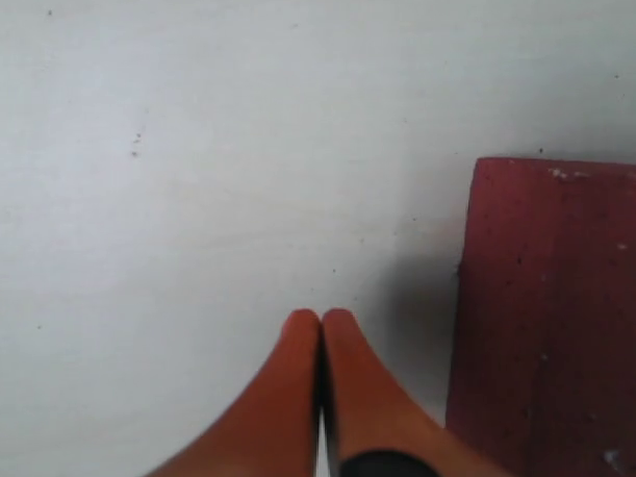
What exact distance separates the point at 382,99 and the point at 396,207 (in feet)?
0.108

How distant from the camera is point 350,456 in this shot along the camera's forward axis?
6.5 centimetres

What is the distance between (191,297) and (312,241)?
0.041m

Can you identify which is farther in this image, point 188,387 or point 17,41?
point 188,387

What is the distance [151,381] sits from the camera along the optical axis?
6.38 inches

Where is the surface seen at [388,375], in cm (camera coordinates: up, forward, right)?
(-2.3, 8.9, 1.2)

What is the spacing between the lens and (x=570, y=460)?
0.341 ft

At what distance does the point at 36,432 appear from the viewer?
0.162 metres

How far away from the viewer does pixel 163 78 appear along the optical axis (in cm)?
14.4

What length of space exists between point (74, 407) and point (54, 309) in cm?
3.2

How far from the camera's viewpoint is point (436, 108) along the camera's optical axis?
15.3 cm

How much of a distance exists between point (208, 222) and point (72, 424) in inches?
3.00

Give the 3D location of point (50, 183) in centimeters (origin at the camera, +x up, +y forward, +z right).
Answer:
(1.6, 14.7, -7.7)

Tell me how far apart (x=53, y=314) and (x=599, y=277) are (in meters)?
0.145

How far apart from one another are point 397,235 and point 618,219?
2.69 inches

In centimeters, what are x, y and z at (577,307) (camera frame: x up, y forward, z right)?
(-1.3, 10.2, 5.1)

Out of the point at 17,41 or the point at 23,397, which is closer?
the point at 17,41

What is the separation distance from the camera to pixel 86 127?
145 mm

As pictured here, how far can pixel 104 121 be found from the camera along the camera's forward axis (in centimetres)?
14.5

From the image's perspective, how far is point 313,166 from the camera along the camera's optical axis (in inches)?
6.03
